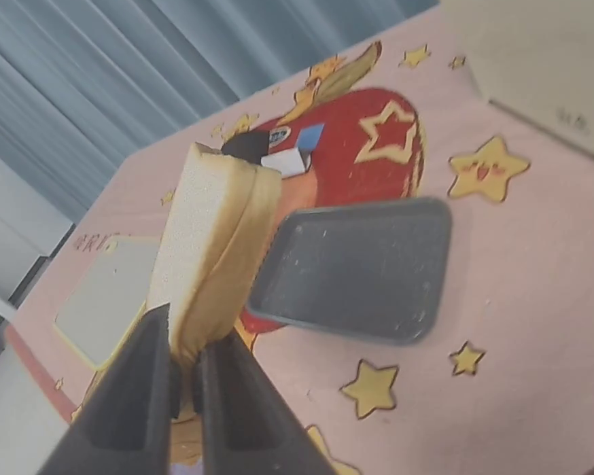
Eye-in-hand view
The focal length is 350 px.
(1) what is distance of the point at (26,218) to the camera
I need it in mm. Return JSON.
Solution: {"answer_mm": 3033}
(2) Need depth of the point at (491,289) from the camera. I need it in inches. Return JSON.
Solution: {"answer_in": 8.6}
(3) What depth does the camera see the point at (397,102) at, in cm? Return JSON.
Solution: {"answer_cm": 36.7}
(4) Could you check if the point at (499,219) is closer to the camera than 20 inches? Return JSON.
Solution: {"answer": true}
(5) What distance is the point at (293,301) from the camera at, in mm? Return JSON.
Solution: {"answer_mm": 297}
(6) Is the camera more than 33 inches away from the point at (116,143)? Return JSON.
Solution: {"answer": true}
